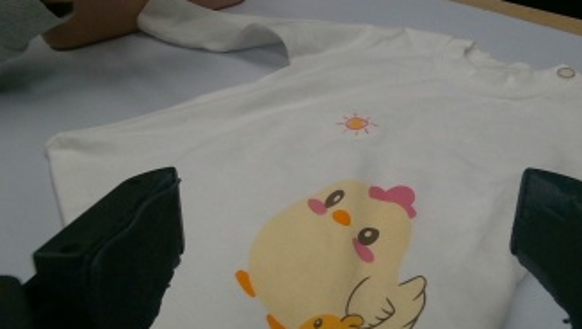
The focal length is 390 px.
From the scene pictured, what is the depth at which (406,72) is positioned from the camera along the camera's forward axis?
322mm

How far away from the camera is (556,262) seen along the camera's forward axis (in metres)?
0.08

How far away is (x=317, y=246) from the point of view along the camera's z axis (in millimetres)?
196

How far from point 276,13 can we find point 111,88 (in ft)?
0.72

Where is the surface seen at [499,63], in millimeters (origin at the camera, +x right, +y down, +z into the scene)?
(181, -88, 325)

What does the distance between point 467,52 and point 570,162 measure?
150mm

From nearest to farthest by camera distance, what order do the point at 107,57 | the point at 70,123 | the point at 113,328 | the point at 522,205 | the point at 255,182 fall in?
the point at 113,328 → the point at 522,205 → the point at 255,182 → the point at 70,123 → the point at 107,57

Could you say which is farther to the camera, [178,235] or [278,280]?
[278,280]

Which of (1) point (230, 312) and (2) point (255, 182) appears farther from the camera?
(2) point (255, 182)

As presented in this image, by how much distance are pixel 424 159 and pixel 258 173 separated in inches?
4.09

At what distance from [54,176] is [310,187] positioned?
172mm

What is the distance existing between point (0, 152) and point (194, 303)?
0.717 ft

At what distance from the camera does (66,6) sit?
0.34 m

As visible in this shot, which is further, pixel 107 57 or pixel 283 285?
pixel 107 57

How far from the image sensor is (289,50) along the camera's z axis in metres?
0.35

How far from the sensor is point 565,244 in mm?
76

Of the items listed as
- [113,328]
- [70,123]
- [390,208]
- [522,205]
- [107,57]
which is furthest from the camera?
[107,57]

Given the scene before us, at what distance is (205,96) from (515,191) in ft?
0.77

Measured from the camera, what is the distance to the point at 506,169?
0.737ft

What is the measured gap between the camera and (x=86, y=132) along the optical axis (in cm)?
29.6

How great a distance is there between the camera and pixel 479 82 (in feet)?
0.97

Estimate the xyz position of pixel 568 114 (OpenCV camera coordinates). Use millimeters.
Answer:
(191, -34, 254)

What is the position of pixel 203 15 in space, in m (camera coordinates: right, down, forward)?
(-0.100, -0.172, 0.448)
